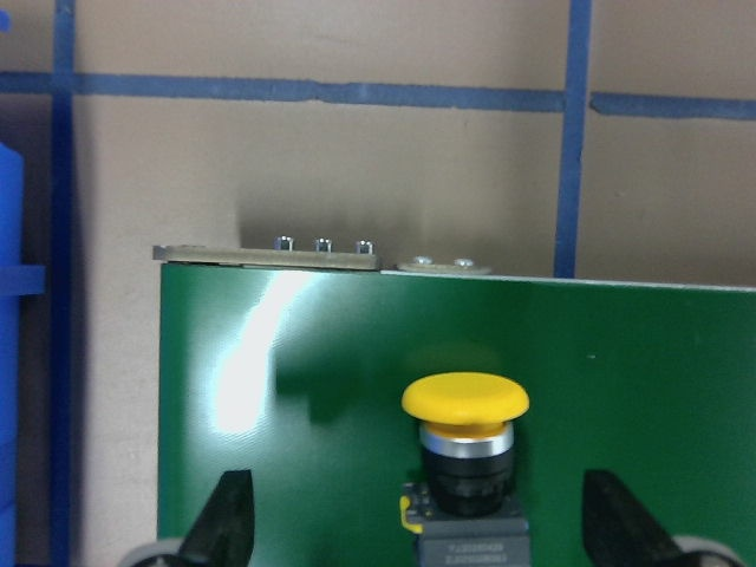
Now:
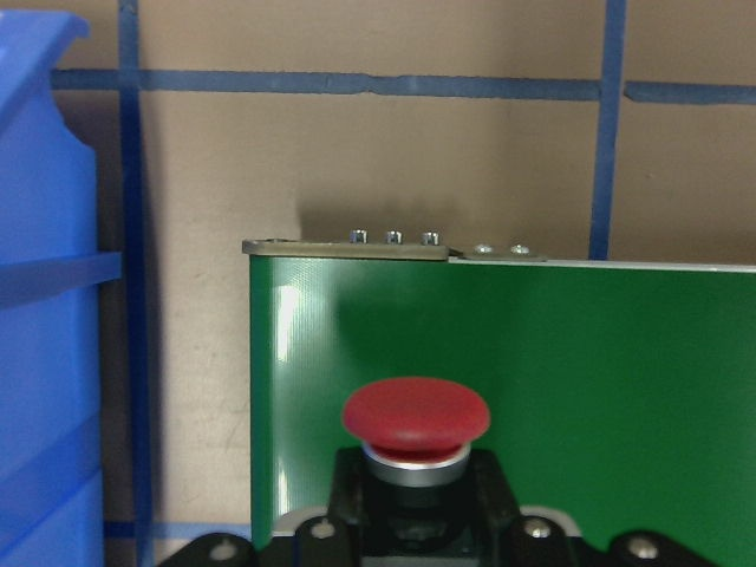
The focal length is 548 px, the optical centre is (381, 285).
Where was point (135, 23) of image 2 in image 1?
[72, 25]
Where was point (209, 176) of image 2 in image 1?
[144, 186]
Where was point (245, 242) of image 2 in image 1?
[155, 247]
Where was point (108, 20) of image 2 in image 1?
[44, 22]
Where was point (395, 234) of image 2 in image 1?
[324, 242]
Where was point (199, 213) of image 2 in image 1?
[131, 225]
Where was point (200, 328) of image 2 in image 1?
[128, 351]
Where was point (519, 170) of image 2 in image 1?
[476, 185]
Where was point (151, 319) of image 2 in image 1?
[76, 339]
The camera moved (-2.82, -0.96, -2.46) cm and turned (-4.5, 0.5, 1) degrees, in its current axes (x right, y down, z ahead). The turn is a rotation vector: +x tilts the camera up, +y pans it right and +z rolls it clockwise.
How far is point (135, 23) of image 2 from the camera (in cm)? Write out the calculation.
Same point in image 1: (72, 25)
Lens distortion: small
Without the rotation = (72, 25) rotated by (4.5, -0.5, -1) degrees = (47, -26)
Disparity in x = 47 − 135 = -88 px
Pixels from centre = 47 − 381 = -334 px
Depth = (focal length × move right − pixels from centre × move ahead) ÷ disparity = (548 × (-2.82) − (-334) × (-2.46)) ÷ (-88) = (-1545.36 − 821.64) ÷ (-88) = -2367 ÷ (-88) = 26.9 cm
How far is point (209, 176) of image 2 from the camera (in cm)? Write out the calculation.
Same point in image 1: (144, 186)
Lens distortion: small
Without the rotation = (144, 186) rotated by (4.5, -0.5, -1) degrees = (132, 145)
Disparity in x = 132 − 209 = -77 px
Pixels from centre = 132 − 381 = -249 px
Depth = (focal length × move right − pixels from centre × move ahead) ÷ disparity = (548 × (-2.82) − (-249) × (-2.46)) ÷ (-77) = (-1545.36 − 612.54) ÷ (-77) = -2157.9 ÷ (-77) = 28.0 cm
